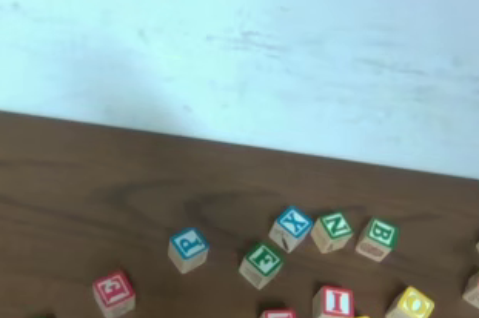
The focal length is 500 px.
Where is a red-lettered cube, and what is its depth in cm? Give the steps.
Location: (114, 295)
Edge pixels: (105, 276), (123, 312)
Apparent size = √((123 − 105)² + (312 − 276)²) = 40 px
Real size ≈ 3.7 cm
Distance = focal length × real size ÷ apparent size = 500 × 3.7 ÷ 40 = 46.2 cm
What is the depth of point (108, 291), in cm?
46.1
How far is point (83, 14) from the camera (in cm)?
47.8
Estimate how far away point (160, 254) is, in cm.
52.0
